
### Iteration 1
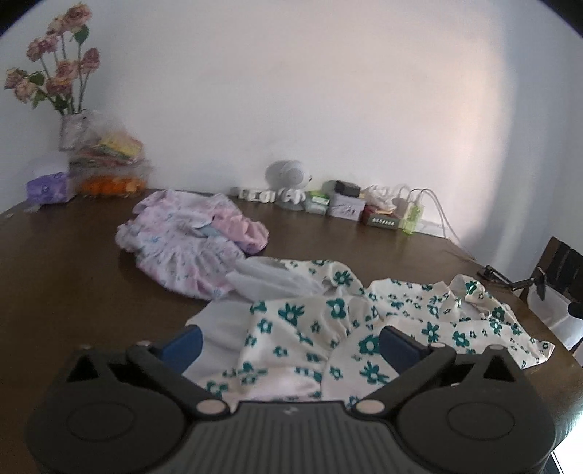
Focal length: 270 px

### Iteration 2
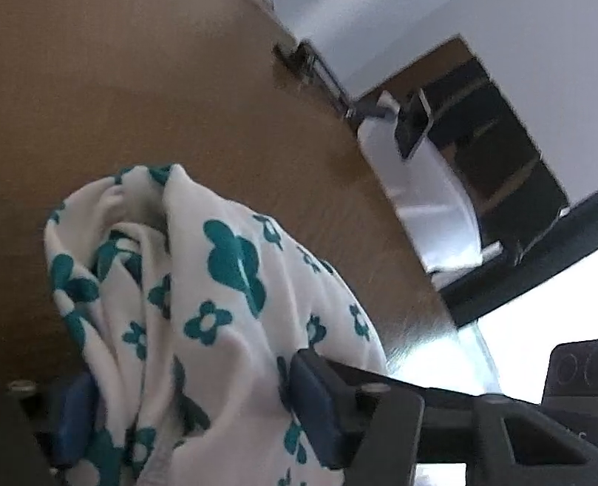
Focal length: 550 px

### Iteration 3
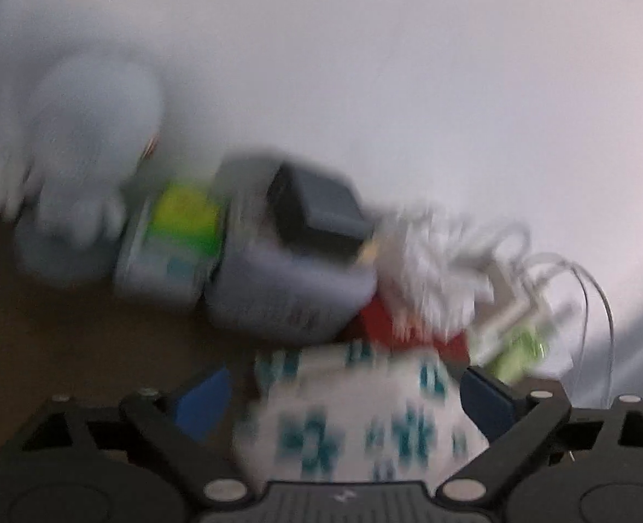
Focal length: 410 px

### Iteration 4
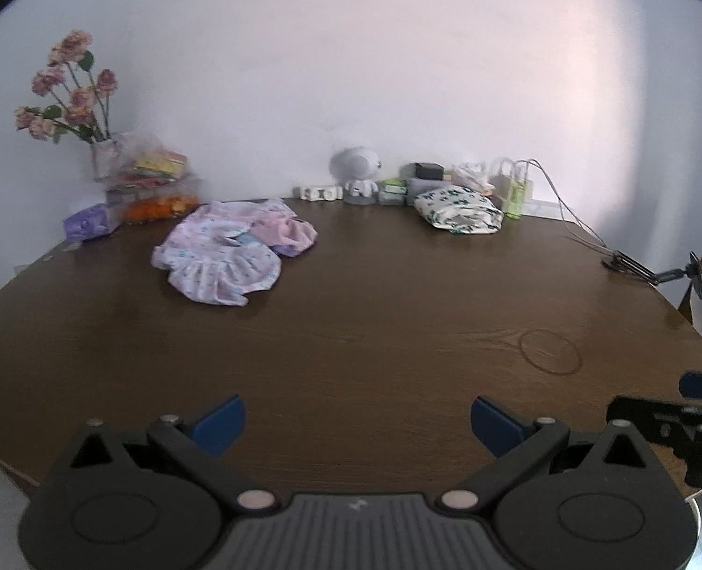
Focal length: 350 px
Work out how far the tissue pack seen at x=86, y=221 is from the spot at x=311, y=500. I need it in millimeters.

933 millimeters

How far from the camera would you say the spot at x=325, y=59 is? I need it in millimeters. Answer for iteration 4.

707 millimeters

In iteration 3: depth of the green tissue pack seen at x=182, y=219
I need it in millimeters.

249 millimeters

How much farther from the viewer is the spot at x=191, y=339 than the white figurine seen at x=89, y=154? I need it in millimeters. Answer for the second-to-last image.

65 millimeters

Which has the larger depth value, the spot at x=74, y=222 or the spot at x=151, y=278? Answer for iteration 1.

the spot at x=74, y=222

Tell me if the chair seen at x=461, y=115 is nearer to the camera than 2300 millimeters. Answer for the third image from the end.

yes

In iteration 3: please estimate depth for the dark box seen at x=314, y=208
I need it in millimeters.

242 millimeters

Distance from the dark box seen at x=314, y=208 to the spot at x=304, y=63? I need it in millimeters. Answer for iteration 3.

94 millimeters

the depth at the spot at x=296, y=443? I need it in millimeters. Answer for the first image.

48 millimeters

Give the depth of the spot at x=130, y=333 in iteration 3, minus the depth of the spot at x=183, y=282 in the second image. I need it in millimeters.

96 millimeters

